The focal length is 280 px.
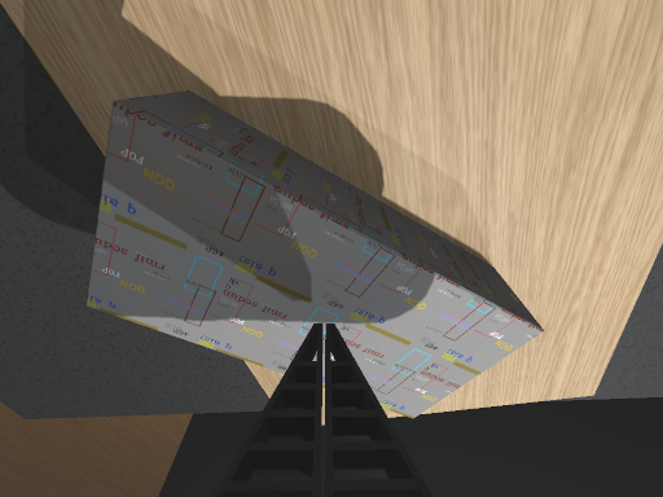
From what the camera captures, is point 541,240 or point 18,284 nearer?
point 541,240

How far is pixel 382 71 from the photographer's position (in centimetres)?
12.3

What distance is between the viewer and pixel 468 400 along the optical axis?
263 mm

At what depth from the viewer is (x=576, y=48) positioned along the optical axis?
11.7 cm

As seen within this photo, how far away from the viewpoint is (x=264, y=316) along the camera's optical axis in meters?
0.131

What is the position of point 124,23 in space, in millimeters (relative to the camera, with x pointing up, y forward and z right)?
(93, 115, -86)

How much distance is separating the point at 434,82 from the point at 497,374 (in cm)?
23.9

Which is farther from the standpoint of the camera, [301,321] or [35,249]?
[35,249]

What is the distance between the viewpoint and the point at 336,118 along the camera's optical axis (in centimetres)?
13.3

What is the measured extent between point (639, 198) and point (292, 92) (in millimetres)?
194

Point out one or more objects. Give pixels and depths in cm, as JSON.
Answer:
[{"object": "box", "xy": [285, 258], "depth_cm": 11.3}]

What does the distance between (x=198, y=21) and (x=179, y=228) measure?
8.6cm

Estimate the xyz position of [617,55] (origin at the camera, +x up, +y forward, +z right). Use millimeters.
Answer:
(82, 118, 121)

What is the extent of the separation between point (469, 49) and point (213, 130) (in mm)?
112

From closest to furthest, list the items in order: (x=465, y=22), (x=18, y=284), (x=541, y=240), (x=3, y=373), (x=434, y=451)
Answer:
(x=465, y=22) → (x=541, y=240) → (x=18, y=284) → (x=3, y=373) → (x=434, y=451)

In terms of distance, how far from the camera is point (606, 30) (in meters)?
0.113

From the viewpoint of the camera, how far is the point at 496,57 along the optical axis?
0.391 ft

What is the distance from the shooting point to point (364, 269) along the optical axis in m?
0.115
